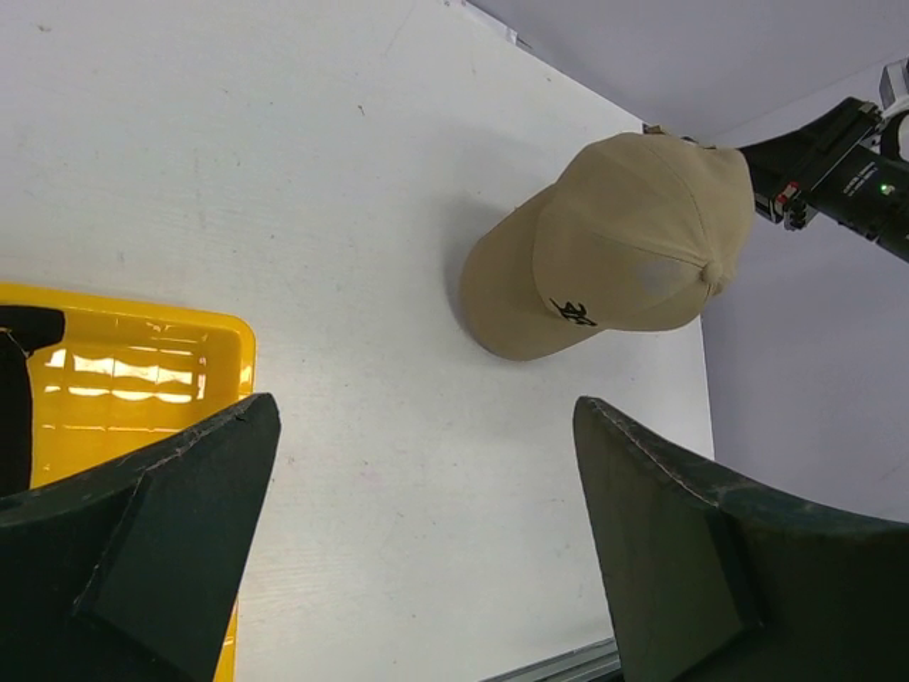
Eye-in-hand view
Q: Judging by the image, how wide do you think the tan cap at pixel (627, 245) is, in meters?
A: About 0.153 m.
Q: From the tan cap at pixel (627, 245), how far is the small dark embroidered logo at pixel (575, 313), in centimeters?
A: About 7.9 cm.
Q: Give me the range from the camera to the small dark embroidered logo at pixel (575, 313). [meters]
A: About 0.474 m.
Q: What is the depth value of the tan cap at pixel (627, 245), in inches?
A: About 16.3 in.
